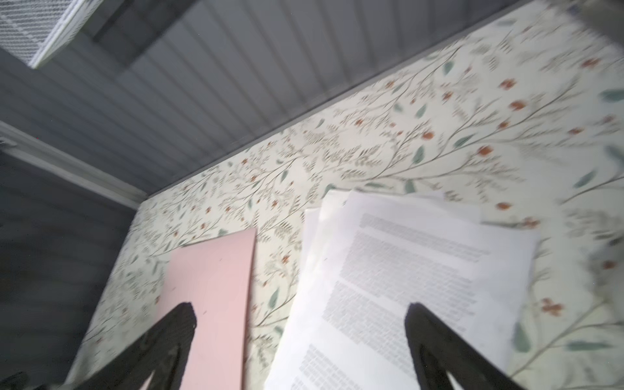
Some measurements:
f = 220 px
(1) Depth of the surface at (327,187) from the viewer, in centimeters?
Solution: ~39.2cm.
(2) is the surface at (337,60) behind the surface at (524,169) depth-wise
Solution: Yes.
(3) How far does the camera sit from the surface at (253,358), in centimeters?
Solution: ~31.5cm.
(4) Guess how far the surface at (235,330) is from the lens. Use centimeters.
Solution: ~34.9cm.
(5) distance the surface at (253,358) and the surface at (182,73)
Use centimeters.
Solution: ~52.6cm.
